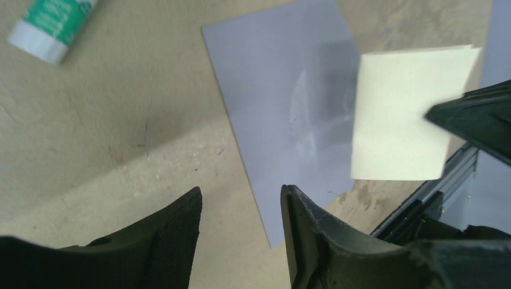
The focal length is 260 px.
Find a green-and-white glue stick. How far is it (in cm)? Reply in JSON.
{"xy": [45, 31], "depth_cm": 11.7}
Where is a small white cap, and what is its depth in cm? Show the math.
Location: (29, 38)
Opposite edges: (32, 54), (44, 33)
Size in pixels = √((44 - 32)² + (54 - 33)²) = 24 px
Physical size ≈ 1.1 cm
Distance from the camera = focal length · physical size / size in pixels = 260 · 1.1 / 24 = 11.9 cm
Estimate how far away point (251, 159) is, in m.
0.230
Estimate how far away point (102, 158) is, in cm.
16.1
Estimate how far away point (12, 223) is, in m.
0.142
